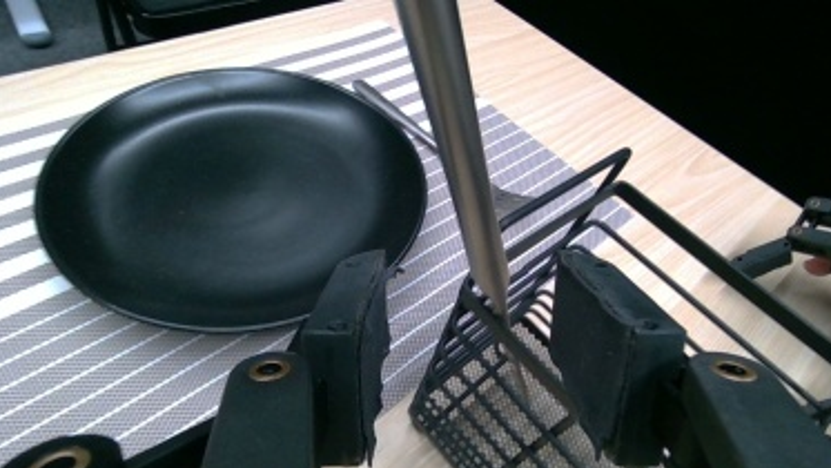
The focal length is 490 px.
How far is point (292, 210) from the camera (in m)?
0.295
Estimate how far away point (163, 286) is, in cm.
24.6
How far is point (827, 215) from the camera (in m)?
0.304
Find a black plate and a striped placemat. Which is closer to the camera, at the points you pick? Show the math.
Black plate: pixel (232, 177), depth ≈ 30.1 cm
Striped placemat: pixel (72, 371), depth ≈ 22.5 cm
Comparison: 22.5 < 30.1
Closer to the camera: striped placemat
